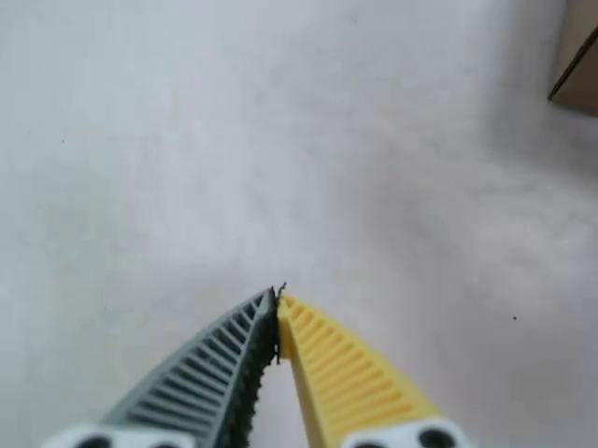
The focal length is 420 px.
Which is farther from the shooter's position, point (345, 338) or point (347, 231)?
point (347, 231)

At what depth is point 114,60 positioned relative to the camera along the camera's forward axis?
25.1cm

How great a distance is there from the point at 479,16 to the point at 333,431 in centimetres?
22.4

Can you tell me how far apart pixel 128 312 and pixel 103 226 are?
0.047 meters

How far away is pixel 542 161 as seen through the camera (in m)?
0.189

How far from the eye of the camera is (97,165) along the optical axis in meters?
0.224

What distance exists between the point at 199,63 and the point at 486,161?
162 millimetres

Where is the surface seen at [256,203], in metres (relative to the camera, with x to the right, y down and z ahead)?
(-0.020, -0.012, 0.202)

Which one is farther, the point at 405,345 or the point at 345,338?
the point at 405,345

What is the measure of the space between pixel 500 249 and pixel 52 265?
20.6 cm

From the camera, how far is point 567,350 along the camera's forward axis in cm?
16.0

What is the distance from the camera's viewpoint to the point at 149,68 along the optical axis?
24.4 centimetres

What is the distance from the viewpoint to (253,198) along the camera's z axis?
203 millimetres

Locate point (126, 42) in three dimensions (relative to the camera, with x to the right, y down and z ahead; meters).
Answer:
(-0.103, -0.112, 0.254)

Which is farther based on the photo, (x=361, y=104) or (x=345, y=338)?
(x=361, y=104)

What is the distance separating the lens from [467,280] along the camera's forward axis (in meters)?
0.175

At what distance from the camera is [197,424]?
79 mm
